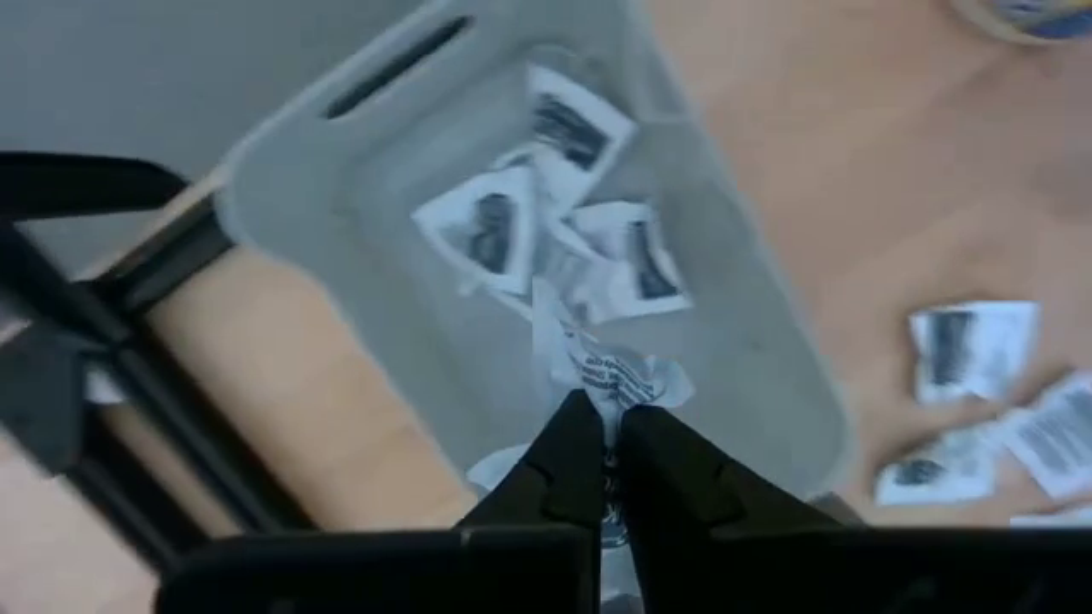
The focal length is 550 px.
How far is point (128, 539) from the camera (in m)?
0.280
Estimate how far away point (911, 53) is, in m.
0.222
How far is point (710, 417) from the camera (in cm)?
26.2
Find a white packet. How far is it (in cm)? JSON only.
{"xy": [480, 220], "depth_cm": 23.8}
